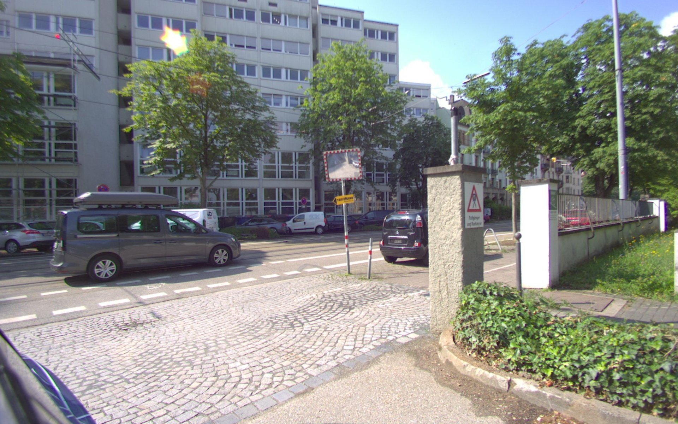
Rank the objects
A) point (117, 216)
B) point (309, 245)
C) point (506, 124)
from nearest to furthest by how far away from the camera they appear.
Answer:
point (117, 216) → point (309, 245) → point (506, 124)

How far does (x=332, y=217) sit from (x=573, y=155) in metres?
23.0

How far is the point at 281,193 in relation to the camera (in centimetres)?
3588

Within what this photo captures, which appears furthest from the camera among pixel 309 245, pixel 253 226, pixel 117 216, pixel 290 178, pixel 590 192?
pixel 290 178

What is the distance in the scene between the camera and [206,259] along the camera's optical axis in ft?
31.1

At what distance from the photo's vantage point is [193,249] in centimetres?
927

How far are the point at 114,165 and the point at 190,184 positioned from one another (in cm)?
824

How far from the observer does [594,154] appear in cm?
2459

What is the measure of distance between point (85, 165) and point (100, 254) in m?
19.7

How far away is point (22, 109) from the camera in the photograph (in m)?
15.6

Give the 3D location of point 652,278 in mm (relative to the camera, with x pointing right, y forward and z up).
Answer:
(5287, 5837, -1096)

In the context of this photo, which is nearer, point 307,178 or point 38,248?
point 38,248

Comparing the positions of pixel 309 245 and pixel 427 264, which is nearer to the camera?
pixel 427 264

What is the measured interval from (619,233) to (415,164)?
1210 inches

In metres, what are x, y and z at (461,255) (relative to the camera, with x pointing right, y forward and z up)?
(3.56, 9.85, -1.21)

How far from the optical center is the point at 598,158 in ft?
79.1

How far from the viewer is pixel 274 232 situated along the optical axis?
22520 millimetres

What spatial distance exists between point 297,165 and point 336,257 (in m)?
26.0

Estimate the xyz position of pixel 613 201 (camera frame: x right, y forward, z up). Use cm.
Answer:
(607, 763, 19)

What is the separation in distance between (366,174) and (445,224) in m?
2.82

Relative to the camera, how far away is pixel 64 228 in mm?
8479

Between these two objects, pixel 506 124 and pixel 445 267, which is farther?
pixel 506 124

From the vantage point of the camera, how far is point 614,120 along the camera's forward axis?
74.1 feet
